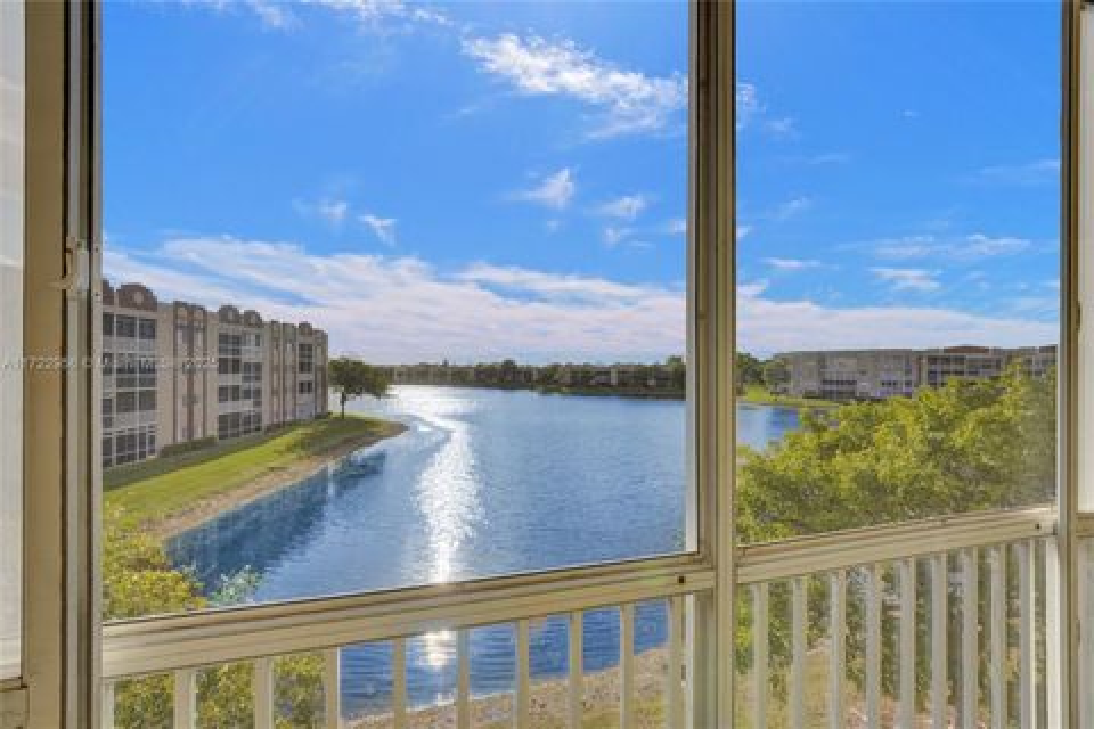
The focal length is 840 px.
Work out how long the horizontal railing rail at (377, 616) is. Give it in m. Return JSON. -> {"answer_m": 1.35}
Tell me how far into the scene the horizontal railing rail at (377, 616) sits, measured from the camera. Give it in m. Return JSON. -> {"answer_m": 1.89}
